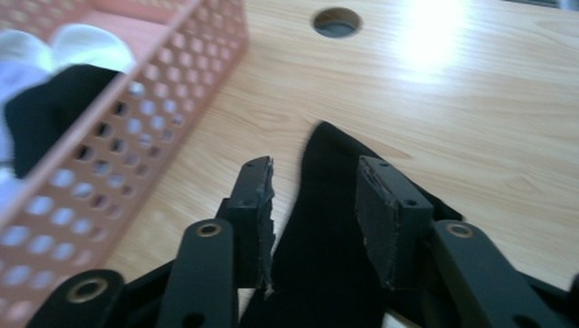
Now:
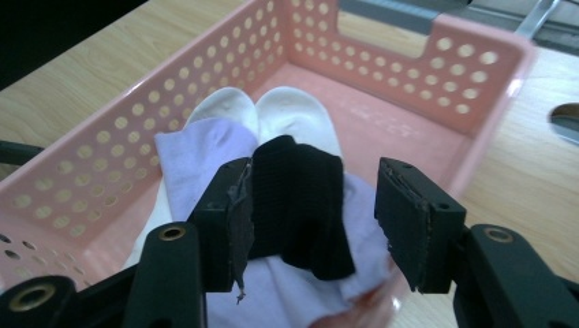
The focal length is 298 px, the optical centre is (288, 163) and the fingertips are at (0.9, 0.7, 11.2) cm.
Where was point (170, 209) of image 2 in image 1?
out of view
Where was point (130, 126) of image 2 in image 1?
out of view
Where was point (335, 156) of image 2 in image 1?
[115, 71]
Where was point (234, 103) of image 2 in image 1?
[25, 48]
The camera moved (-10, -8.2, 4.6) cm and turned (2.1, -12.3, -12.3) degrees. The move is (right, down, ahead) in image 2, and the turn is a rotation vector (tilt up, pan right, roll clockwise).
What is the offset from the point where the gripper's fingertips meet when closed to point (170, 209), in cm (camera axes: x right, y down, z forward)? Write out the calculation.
Match in image 1: out of view, so can't triangulate
Estimated depth ~ 22.6 cm
Right of the camera ~ -9.1 cm
Down from the camera ~ 3.5 cm
From the fingertips = (right, down, depth) - fingertips = (-9.1, 3.5, 22.6) - (0.9, 0.7, 11.2) = (-10.0, 2.8, 11.4) cm
If I closed now, would that point be between the fingertips? no
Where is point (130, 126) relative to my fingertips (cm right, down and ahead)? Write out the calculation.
Match in image 1: out of view, so can't triangulate
Estimated depth ~ 21.5 cm
Right of the camera = (x - centre x) * depth / focal length = (130 - 288) * 21.5 / 298 = -11.4 cm
Down from the camera = (y - centre y) * depth / focal length = (126 - 163) * 21.5 / 298 = -2.7 cm
From the fingertips = (right, down, depth) - fingertips = (-11.4, -2.7, 21.5) - (0.9, 0.7, 11.2) = (-12.3, -3.4, 10.3) cm
If I closed now, would that point be between the fingertips? no
